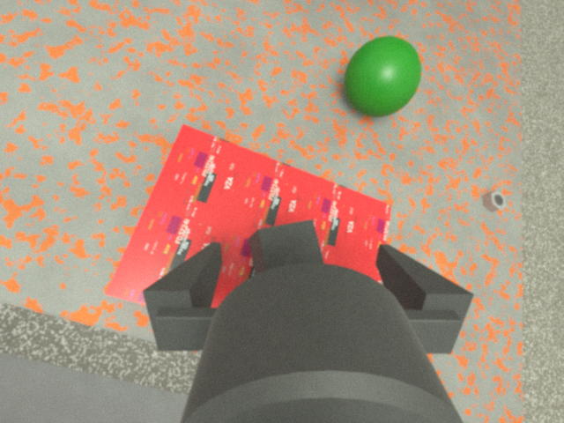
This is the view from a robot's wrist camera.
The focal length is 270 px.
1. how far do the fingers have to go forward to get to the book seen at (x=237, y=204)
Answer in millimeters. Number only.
49
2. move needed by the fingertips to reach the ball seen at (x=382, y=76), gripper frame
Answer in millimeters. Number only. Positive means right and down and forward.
71, -97, 110
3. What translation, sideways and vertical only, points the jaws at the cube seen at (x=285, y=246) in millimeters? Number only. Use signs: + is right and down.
-8, -1
